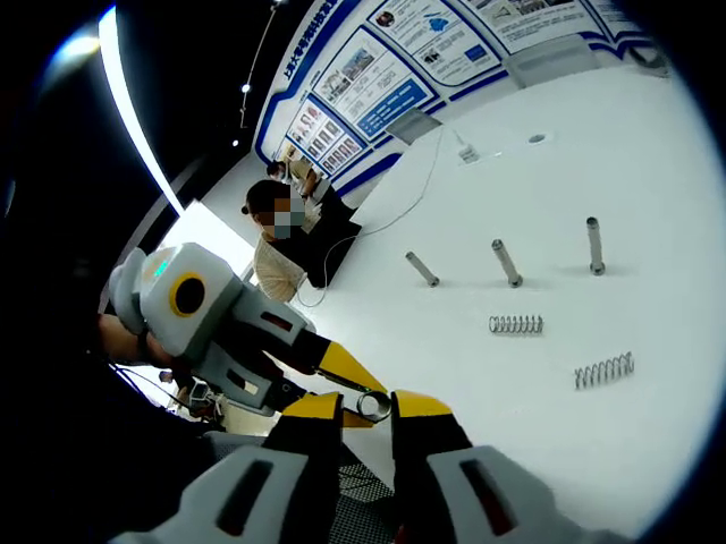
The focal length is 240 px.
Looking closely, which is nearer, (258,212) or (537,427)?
(537,427)

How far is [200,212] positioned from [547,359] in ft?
15.75

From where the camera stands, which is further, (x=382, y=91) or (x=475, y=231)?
(x=382, y=91)

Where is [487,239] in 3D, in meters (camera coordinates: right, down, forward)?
(0.159, -0.055, 0.287)

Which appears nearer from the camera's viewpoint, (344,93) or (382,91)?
(382,91)

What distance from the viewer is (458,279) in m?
0.28

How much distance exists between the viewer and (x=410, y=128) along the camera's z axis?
4.616ft

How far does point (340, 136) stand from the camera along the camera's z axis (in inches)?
107.56

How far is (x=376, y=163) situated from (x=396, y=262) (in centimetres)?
292.6

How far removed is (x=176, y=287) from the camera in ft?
0.33

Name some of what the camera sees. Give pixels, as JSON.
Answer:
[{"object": "ring", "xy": [374, 404]}]

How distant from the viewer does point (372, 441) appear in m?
0.21

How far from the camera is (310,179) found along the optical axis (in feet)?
7.24

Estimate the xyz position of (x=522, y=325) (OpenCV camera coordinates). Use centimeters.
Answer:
(14.0, 4.1, 18.1)

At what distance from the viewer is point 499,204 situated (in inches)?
12.16

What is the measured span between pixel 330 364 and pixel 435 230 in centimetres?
32.4

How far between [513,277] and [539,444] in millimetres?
159

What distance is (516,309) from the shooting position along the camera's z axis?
0.20 metres
